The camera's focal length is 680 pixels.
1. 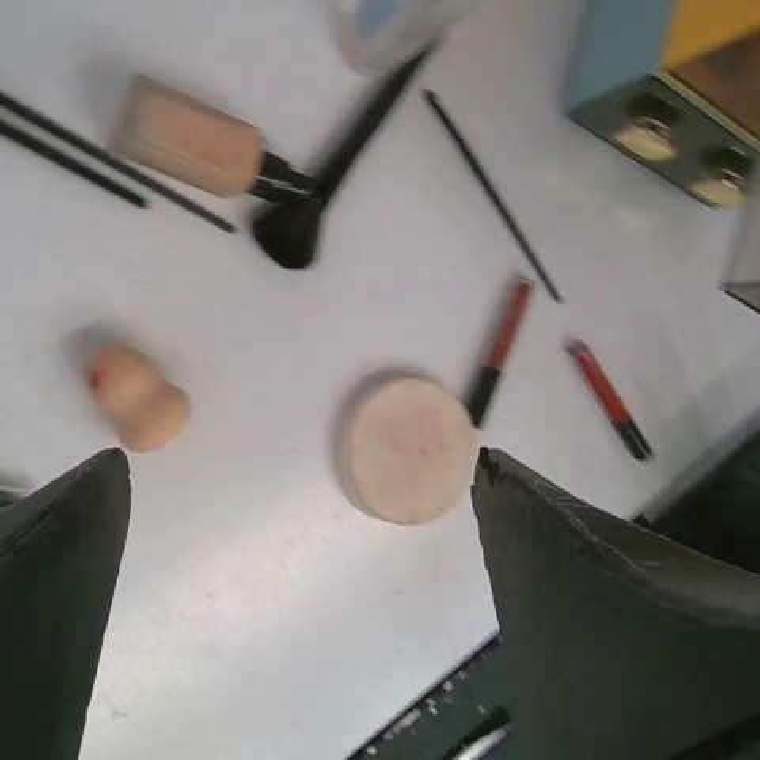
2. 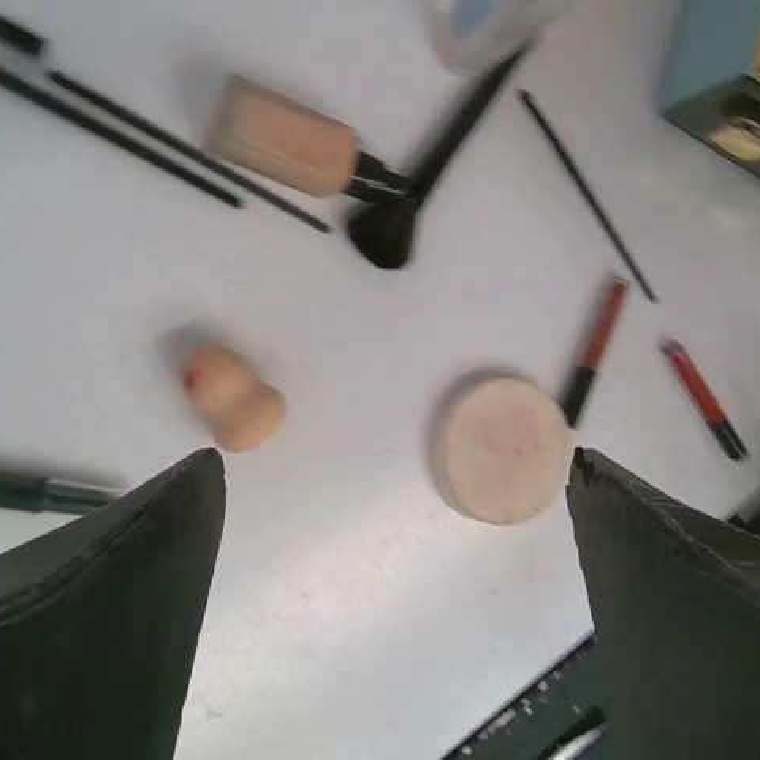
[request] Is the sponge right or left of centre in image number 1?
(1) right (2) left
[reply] (2) left
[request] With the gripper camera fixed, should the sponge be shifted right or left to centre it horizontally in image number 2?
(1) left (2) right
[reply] (2) right
